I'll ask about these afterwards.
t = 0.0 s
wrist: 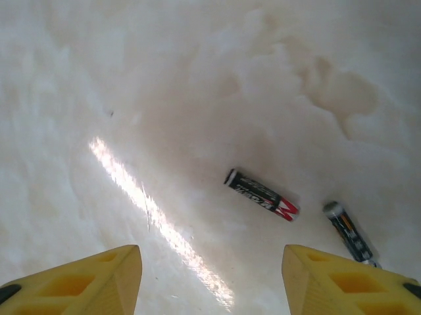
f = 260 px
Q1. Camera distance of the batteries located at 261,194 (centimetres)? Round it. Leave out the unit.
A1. 14

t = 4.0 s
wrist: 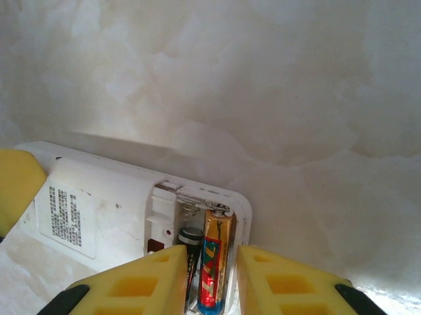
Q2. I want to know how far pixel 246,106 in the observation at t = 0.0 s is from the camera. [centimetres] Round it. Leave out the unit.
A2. 14

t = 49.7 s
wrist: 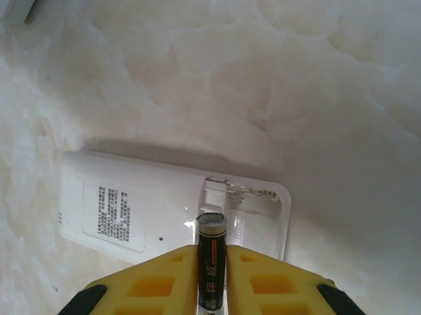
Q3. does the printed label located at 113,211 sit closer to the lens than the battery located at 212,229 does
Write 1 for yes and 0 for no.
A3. 0

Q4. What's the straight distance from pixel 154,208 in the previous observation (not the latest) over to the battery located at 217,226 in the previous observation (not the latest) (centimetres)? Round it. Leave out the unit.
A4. 3

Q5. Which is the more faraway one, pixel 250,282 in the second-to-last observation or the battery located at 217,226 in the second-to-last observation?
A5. battery located at 217,226 in the second-to-last observation

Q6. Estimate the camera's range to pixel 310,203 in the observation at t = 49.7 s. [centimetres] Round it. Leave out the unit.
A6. 11

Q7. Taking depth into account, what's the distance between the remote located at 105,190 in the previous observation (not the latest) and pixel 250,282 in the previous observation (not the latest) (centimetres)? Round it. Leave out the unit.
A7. 7

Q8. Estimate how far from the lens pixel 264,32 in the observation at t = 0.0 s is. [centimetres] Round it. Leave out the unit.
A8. 14

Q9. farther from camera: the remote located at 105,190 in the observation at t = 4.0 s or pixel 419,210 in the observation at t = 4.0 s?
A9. remote located at 105,190 in the observation at t = 4.0 s

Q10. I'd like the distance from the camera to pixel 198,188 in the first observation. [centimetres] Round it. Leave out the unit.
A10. 15

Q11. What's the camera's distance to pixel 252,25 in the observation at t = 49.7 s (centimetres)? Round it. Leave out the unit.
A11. 12

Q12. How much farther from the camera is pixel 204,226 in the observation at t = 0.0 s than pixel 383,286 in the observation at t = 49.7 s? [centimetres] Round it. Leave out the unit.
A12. 5

